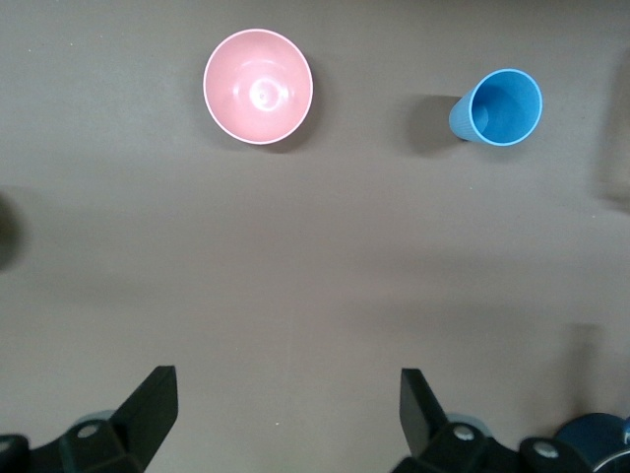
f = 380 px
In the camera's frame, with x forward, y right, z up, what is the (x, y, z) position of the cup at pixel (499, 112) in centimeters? [49.7, 23.9, 16.4]
